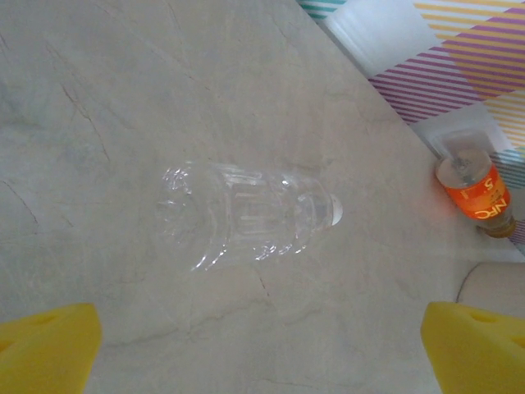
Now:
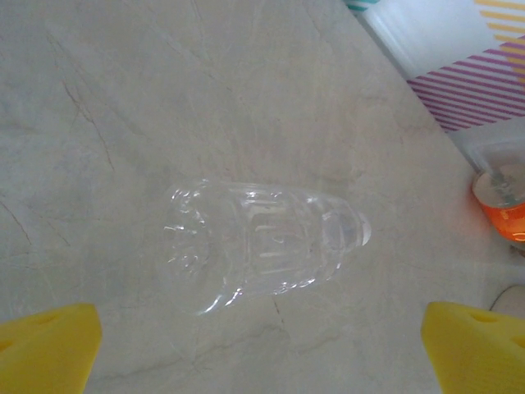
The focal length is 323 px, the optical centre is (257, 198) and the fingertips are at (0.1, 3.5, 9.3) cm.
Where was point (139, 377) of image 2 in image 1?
[140, 345]
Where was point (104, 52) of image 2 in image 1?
[96, 59]
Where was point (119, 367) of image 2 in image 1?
[121, 336]
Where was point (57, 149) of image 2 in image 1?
[59, 142]
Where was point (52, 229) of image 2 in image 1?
[57, 212]
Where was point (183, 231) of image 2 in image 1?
[174, 205]
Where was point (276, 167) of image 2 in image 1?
[253, 156]
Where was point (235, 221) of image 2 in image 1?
[219, 195]
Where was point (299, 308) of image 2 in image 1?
[282, 283]
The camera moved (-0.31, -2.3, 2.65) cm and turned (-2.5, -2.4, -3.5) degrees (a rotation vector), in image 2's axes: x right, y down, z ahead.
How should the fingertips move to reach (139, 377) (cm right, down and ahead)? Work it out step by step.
Same point in image 1: (140, 345)
Lens distortion: small
Without the rotation = (140, 345) rotated by (2.5, 2.4, 3.5) degrees = (149, 320)
Parallax in y = 320 - 377 = -57 px
Pixels from centre = 320 - 198 = 122 px
Depth = (focal length * move down - pixels from centre * move ahead) / parallax = (323 * (-2.3) - 122 * 2.65) / (-57) = (-742.9 - 323.3) / (-57) = -1066.2 / (-57) = 18.7 cm
Right of the camera ~ -7.0 cm
Down from the camera ~ 10.5 cm
Offset = (right, down, depth) - fingertips = (-7.0, 10.5, 18.7) - (0.1, 3.5, 9.3) = (-7.1, 7.0, 9.4) cm
If I closed now, would that point be between the fingertips? no
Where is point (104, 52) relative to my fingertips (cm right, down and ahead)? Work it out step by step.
Same point in image 1: (96, 59)
Lens distortion: small, but there's too little parallax to triangulate reliably
Depth ~ 18.1 cm
Right of the camera = (x - centre x) * depth / focal length = (104 - 257) * 18.1 / 323 = -8.6 cm
Down from the camera = (y - centre y) * depth / focal length = (52 - 198) * 18.1 / 323 = -8.2 cm
Offset = (right, down, depth) - fingertips = (-8.6, -8.2, 18.1) - (0.1, 3.5, 9.3) = (-8.7, -11.7, 8.8) cm
If I closed now, would that point be between the fingertips? no
